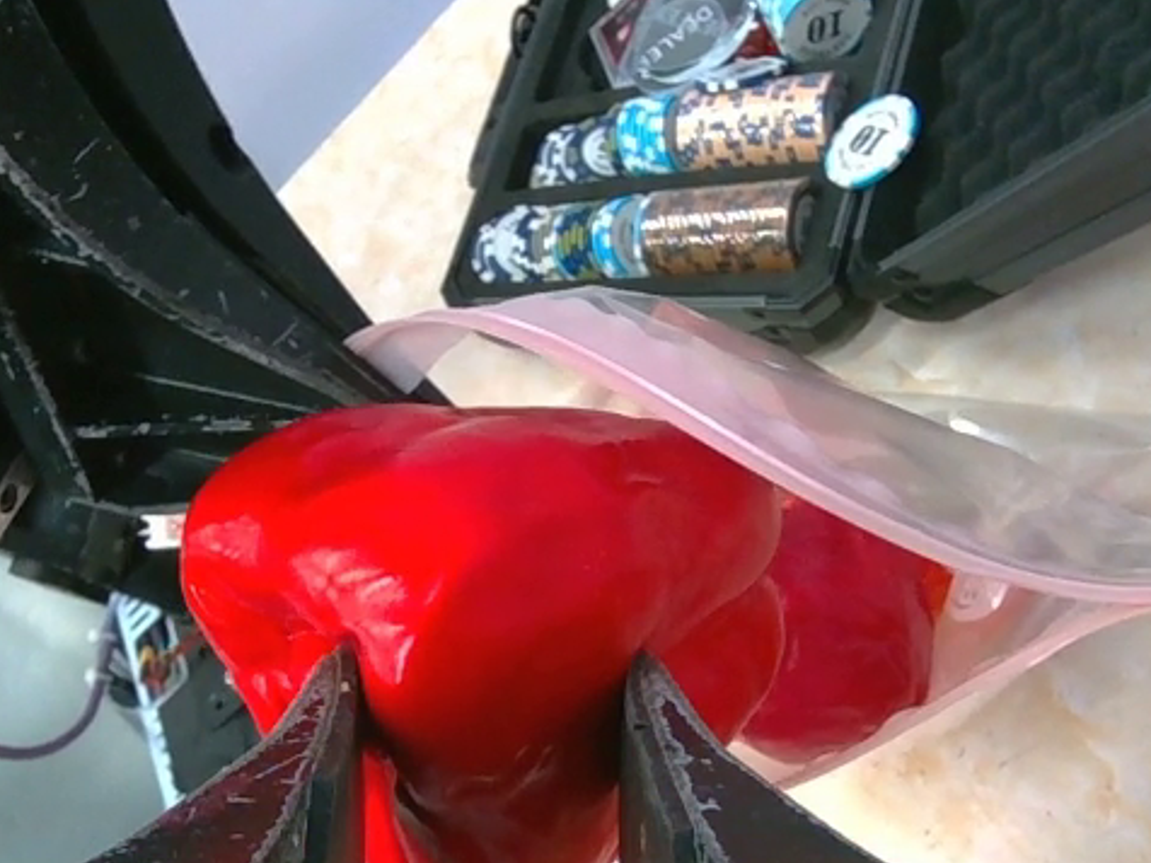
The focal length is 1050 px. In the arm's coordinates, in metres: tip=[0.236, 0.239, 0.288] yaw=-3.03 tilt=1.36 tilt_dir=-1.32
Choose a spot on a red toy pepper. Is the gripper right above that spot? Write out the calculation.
Red toy pepper: at (509, 542)
Going straight down, the gripper lands at: (507, 680)
Offset right in the image: about 0.014 m
Offset up in the image: about 0.008 m
Image right, in the arm's axes = (cos(yaw), sin(yaw)) = (cos(-3.03), sin(-3.03)) = (-0.994, -0.111)
Image up, in the arm's axes = (-sin(yaw), cos(yaw)) = (0.111, -0.994)
Move = offset right * image right + offset up * image up = 0.014 * (-0.994, -0.111) + 0.008 * (0.111, -0.994) = (-0.013, -0.010) m
Goal = tip + move = (0.236, 0.239) + (-0.013, -0.010) = (0.223, 0.229) m
Distance to move = sqrt((-0.013)^2 + (-0.010)^2) = 0.016 m
Lined up (within 0.02 m)? 0.016 < 0.02, so yes
